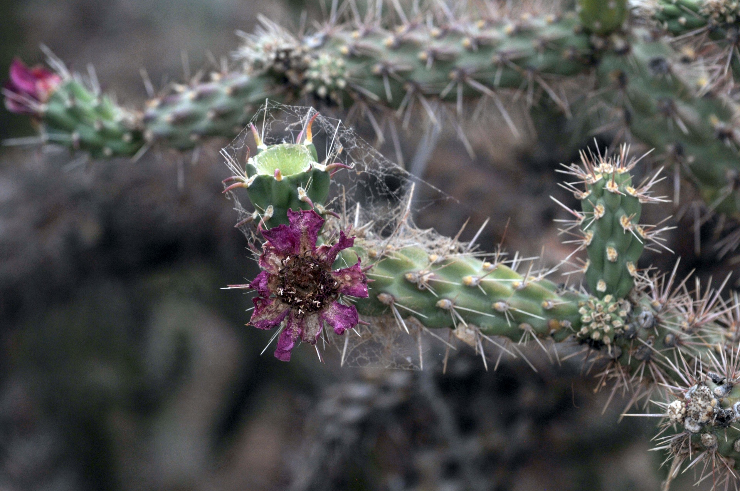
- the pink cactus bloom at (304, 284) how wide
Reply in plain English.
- Probably around 4.0 cm.
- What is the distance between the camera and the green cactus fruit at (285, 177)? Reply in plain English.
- Depth: 21.3 cm.
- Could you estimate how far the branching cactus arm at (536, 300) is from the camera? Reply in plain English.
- It's roughly 25.6 cm from the lens.
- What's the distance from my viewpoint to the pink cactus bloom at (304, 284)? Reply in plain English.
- 20.8 cm or so.
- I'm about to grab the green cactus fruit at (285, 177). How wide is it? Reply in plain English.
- About 3.4 cm.
